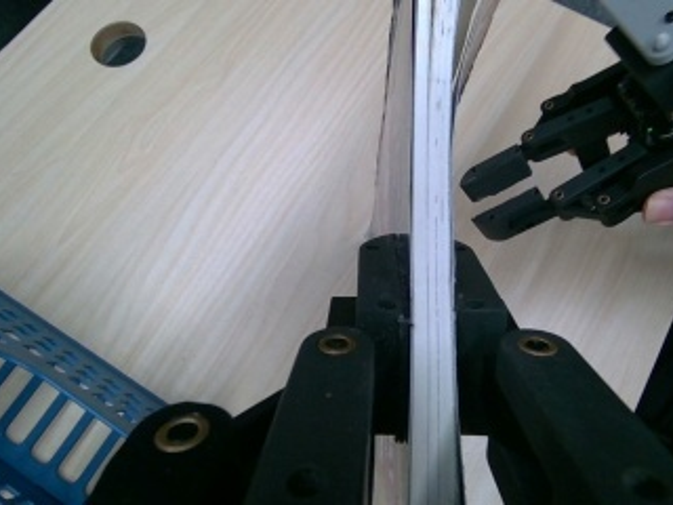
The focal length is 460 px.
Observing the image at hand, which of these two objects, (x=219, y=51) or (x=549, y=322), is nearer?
(x=549, y=322)

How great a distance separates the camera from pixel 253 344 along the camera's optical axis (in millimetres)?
337

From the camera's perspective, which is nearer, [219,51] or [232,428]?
[232,428]

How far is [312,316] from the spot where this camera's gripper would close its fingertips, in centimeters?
23.3

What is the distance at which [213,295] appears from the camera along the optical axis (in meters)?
0.351

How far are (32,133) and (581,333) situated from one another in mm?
472

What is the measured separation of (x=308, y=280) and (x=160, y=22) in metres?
0.283

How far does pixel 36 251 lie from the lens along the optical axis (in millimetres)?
374

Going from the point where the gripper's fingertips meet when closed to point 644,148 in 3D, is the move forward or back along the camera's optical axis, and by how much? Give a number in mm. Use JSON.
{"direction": "forward", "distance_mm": 94}

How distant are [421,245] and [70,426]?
0.347m

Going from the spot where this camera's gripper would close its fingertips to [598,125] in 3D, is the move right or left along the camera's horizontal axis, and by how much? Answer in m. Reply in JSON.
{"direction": "right", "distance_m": 0.126}

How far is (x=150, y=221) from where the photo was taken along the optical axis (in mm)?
373

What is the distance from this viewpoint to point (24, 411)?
1.108ft

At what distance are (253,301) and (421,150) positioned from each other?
28.4cm

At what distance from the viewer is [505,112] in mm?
376

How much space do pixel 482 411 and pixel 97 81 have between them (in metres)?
0.448

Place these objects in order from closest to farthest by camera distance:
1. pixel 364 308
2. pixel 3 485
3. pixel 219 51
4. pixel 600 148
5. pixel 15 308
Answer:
1. pixel 364 308
2. pixel 600 148
3. pixel 3 485
4. pixel 15 308
5. pixel 219 51

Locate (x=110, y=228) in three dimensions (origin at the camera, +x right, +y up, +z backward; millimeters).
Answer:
(-177, 19, -374)

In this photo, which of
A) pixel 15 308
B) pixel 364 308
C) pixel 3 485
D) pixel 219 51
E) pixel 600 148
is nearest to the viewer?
pixel 364 308

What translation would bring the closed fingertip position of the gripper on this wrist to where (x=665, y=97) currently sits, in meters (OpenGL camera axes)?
(0.126, 0.076, -0.076)

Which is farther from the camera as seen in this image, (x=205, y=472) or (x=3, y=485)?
(x=3, y=485)

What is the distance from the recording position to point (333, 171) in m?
0.372

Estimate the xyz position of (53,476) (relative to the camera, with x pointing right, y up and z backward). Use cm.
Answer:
(-19.0, -15.1, -32.2)

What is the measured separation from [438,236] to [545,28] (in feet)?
1.366

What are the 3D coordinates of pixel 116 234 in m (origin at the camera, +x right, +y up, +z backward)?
(-0.171, 0.014, -0.372)

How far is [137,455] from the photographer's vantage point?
2.29 inches

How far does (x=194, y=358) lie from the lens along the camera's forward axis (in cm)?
33.8
